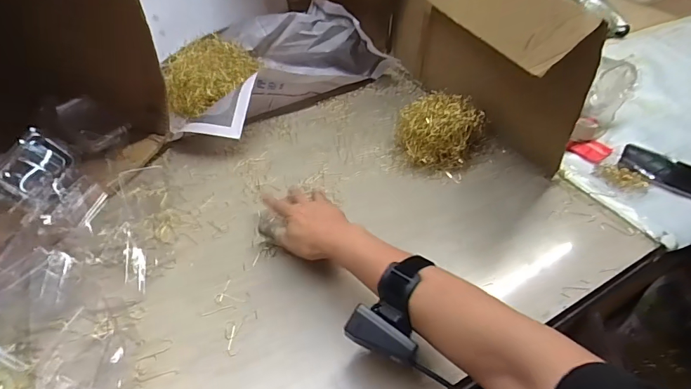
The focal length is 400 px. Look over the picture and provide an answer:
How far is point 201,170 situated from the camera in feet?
2.171

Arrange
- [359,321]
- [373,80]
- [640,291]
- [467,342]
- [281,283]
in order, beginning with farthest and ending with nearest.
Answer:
[640,291] > [373,80] > [281,283] > [359,321] > [467,342]

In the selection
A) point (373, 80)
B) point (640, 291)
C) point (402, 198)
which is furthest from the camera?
point (640, 291)

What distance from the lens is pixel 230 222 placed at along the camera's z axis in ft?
1.883

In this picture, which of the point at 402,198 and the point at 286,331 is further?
the point at 402,198

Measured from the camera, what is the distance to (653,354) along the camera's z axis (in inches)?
43.80

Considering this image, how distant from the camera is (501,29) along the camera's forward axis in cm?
57.6

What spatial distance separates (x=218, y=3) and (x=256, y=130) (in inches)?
13.40

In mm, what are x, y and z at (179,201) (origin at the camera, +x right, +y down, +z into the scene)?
(-252, 11, 604)

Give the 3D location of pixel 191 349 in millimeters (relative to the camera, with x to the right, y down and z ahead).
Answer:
(-169, 170, 438)

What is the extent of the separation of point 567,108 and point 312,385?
50.2 centimetres

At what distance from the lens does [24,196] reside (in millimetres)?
563

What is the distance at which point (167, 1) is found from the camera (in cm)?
83.7

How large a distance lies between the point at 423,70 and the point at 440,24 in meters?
0.126

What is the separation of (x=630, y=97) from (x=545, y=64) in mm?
407

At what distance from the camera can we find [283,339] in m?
0.439

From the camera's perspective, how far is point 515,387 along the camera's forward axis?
0.985 ft

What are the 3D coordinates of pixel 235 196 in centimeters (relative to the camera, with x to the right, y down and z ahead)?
(-16.9, 0.4, 61.3)

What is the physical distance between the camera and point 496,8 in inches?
23.47

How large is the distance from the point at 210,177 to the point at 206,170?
2.4 cm

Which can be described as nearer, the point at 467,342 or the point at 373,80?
the point at 467,342

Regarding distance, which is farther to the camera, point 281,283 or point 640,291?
point 640,291

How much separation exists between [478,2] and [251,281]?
0.543m
